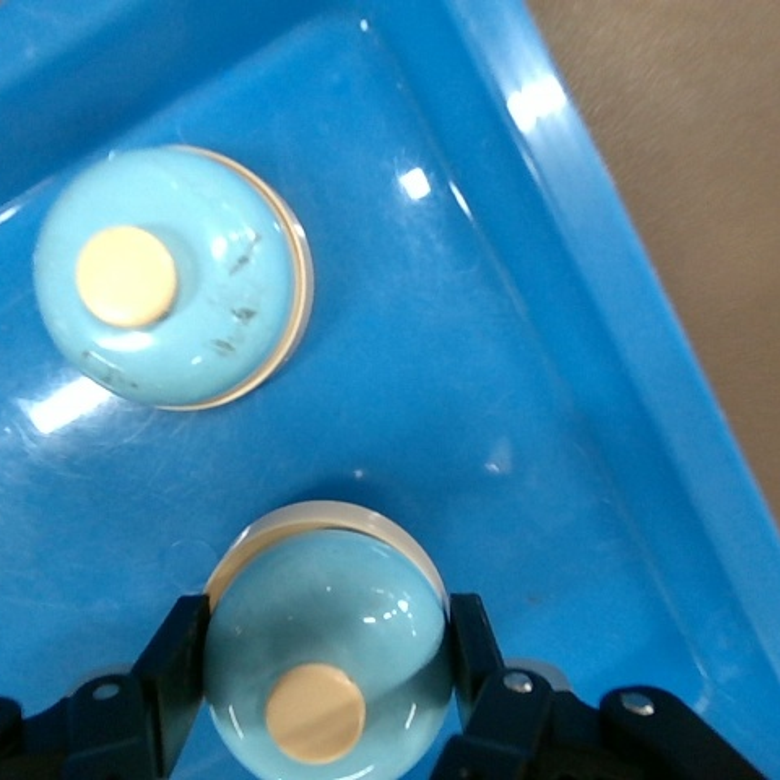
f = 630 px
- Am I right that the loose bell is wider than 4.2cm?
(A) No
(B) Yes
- B
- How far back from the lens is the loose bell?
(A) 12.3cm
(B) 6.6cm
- A
